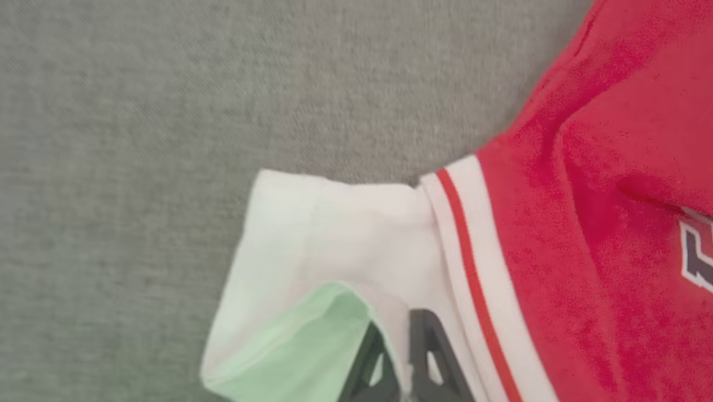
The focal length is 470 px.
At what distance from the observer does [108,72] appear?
0.461ft

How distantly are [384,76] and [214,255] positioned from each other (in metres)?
0.074

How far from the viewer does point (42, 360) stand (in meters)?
0.118

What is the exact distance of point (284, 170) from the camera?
137mm

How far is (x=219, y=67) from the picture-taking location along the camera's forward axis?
14.5 cm

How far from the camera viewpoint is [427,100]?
0.150m

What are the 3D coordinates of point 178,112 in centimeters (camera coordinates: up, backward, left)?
(2.4, -13.9, 4.9)

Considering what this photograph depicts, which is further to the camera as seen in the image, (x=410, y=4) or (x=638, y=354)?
(x=410, y=4)

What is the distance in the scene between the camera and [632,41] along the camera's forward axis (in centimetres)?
15.7

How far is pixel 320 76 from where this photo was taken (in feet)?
0.484

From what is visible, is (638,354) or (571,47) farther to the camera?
(571,47)

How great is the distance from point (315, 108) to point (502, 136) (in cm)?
5.7

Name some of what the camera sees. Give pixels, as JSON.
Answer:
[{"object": "white sleeve", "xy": [339, 238]}]

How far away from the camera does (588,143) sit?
0.139 metres

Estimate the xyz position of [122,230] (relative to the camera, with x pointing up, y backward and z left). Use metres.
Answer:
(-0.008, -0.127, 0.060)

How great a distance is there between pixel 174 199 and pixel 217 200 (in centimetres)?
1.1
